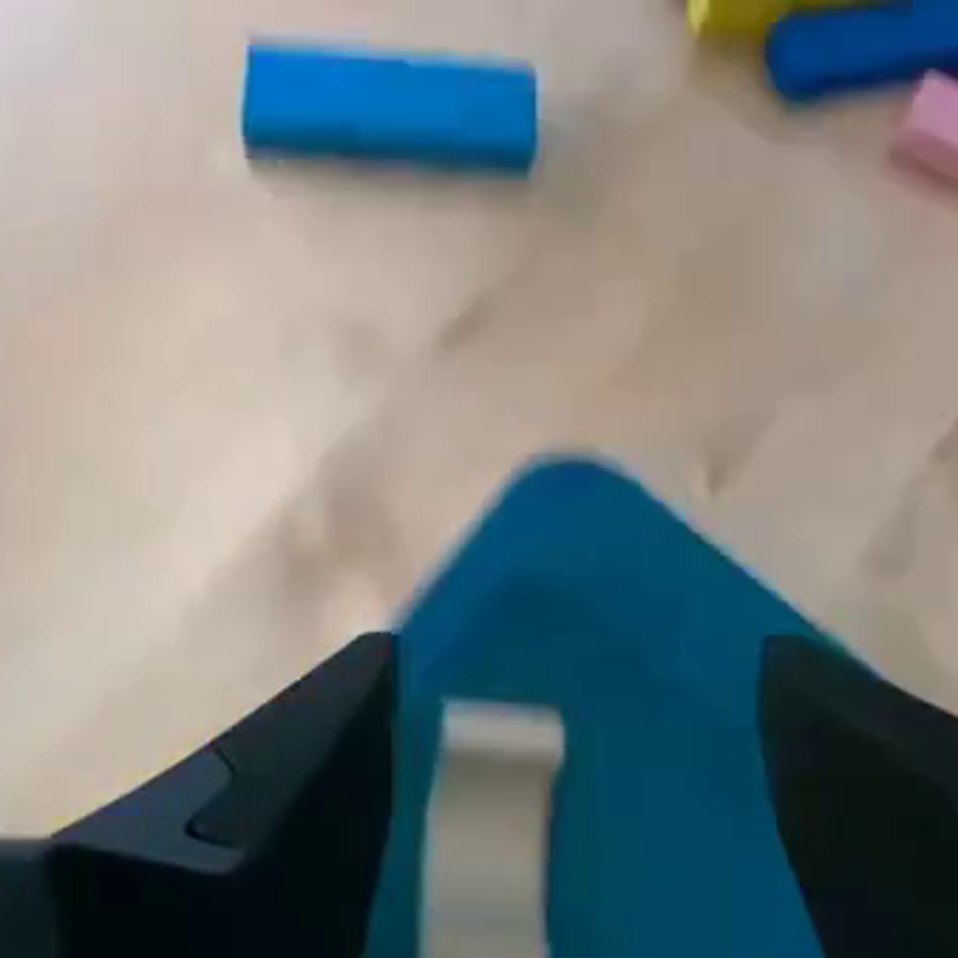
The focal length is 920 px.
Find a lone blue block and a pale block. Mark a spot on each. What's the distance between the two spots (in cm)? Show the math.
Lone blue block: at (392, 106), depth ≈ 28.2 cm
Pale block: at (488, 834), depth ≈ 22.1 cm
Offset in the image plane ≈ 20.5 cm
Depth offset = 28.2 − 22.1 = 6.1 cm
Distance = √(offset in the image plane² + depth offset²) = √(20.5² + 6.1²) = 21.4 cm
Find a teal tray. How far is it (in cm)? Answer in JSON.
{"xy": [690, 653], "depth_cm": 25.8}
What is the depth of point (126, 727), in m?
0.242
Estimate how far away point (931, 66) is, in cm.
32.0
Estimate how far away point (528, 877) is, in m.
0.222
